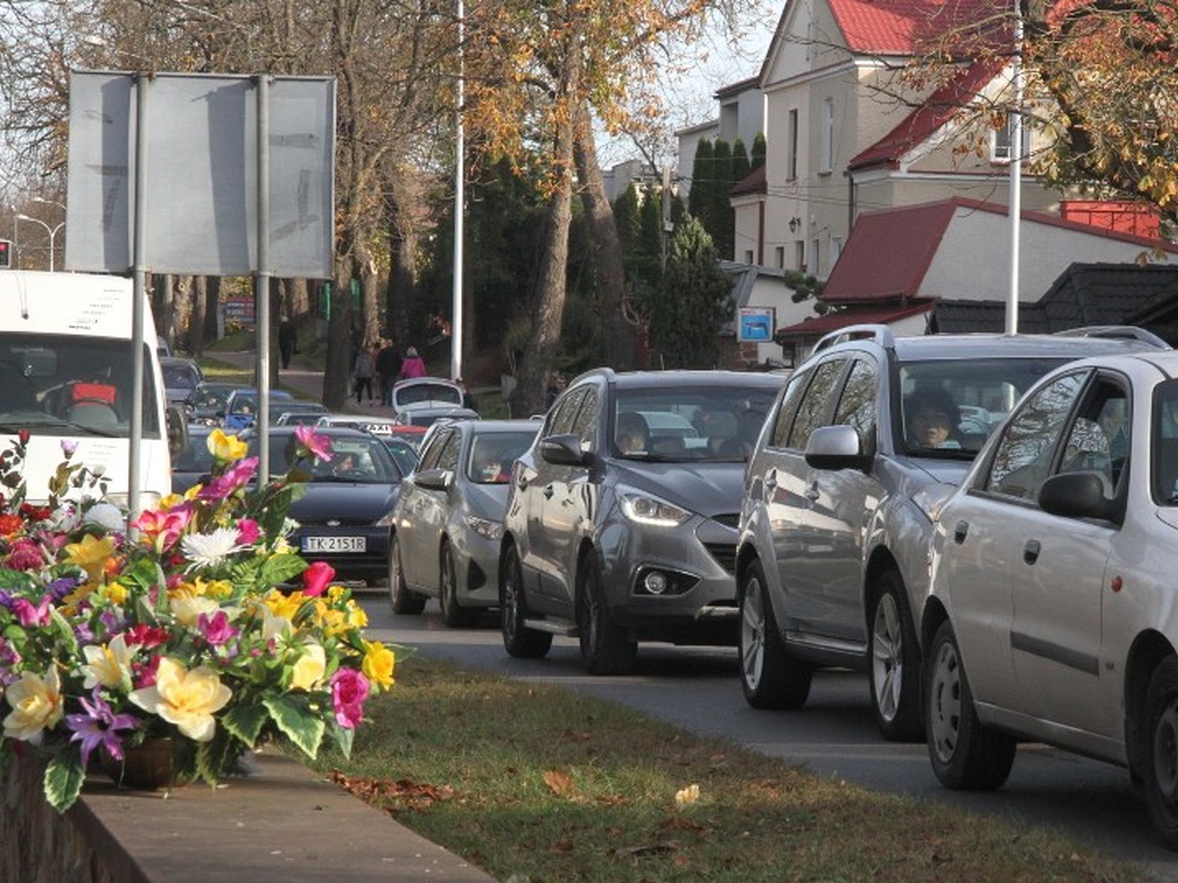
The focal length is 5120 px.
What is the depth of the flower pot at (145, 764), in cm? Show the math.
Edge pixels: (101, 764), (179, 764)
Real size ≈ 18.5 cm
Apparent size = 179 - 101 = 78 px
Depth = focal length * real size / apparent size = 5120 * 18.5 / 78 = 1214.4 cm
